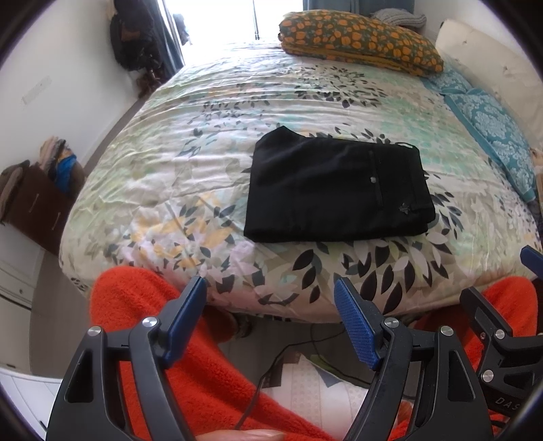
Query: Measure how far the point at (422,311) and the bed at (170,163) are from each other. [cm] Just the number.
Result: 64.7
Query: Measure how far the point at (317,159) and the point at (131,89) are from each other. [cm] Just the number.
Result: 271.3
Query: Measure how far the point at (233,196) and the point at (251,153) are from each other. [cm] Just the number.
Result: 13.2
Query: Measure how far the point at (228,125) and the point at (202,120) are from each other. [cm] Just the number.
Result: 10.5
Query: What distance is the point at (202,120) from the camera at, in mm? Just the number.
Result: 562
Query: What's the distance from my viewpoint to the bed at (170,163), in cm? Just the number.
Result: 47.5
